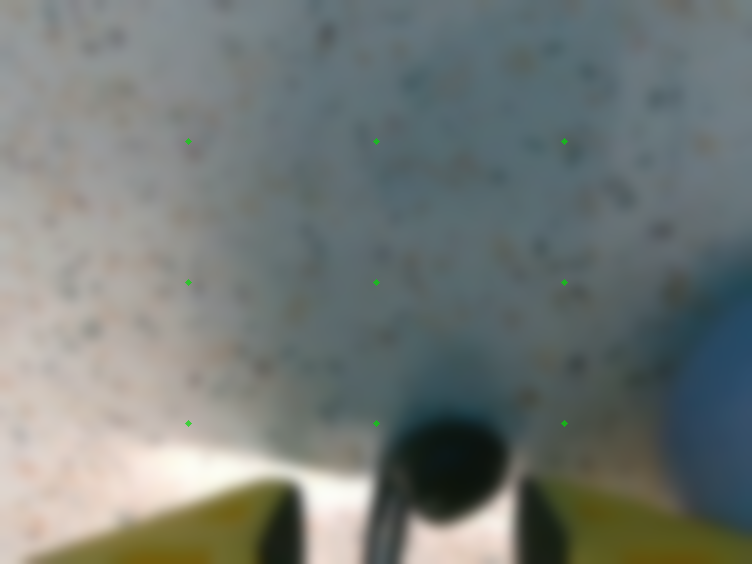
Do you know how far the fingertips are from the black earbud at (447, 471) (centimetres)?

0.9 cm

